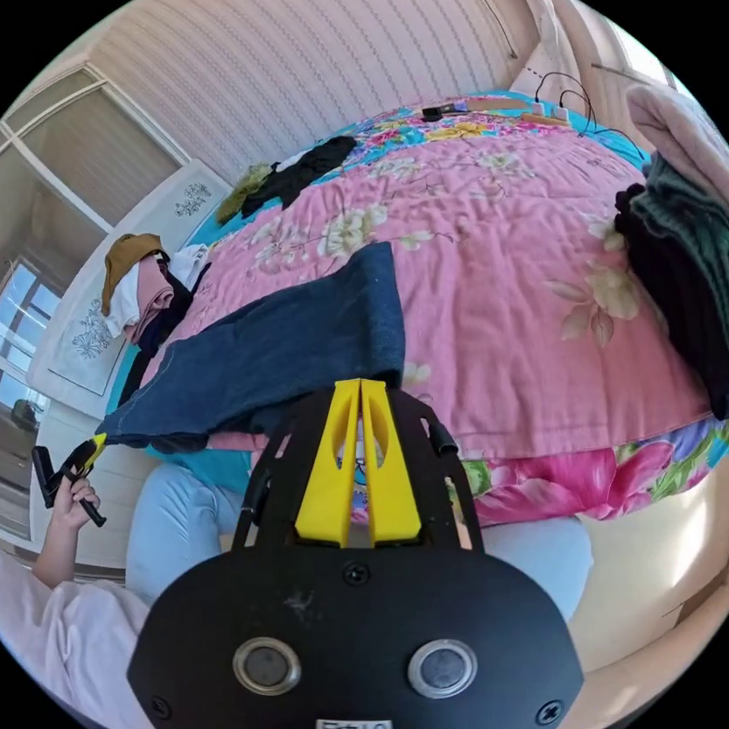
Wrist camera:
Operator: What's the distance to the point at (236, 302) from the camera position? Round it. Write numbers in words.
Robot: Fifty-five centimetres.
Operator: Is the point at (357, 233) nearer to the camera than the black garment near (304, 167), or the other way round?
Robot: The point at (357, 233).
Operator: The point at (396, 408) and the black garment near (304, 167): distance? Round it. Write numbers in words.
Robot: One hundred eighteen centimetres.
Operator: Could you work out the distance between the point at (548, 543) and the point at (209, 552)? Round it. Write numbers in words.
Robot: Fifty-seven centimetres.
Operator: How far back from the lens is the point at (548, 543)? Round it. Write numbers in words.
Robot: Sixteen centimetres.
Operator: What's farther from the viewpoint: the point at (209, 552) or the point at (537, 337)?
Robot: The point at (209, 552).
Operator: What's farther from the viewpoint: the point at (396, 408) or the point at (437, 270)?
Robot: The point at (437, 270).
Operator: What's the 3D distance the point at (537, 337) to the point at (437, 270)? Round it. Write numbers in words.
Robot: Sixteen centimetres.
